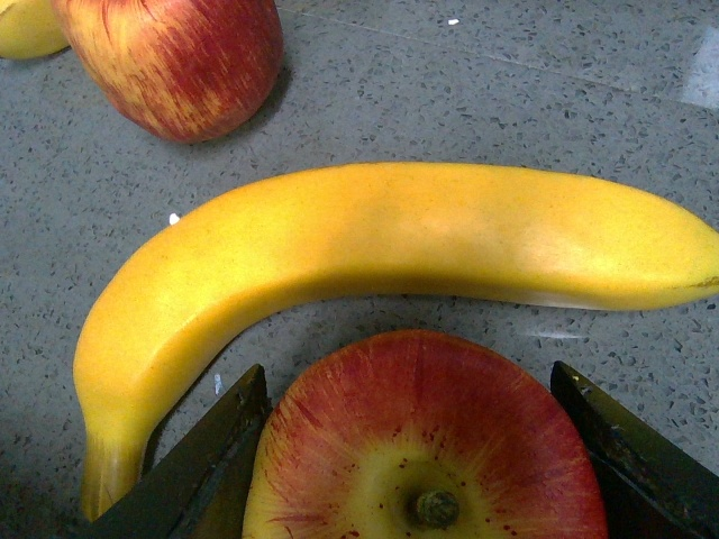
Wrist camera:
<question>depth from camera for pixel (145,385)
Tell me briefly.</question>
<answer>About 0.128 metres.</answer>
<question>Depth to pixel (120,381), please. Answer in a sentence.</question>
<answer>The camera is 0.127 metres from pixel (120,381).</answer>
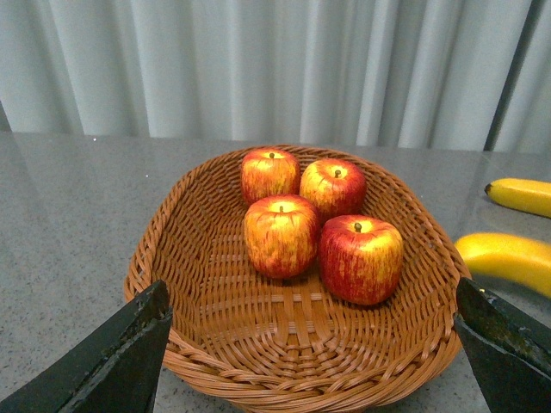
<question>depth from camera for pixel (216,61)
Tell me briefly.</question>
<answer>About 0.614 metres.</answer>
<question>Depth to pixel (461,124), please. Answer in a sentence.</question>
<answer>The camera is 0.628 metres from pixel (461,124).</answer>
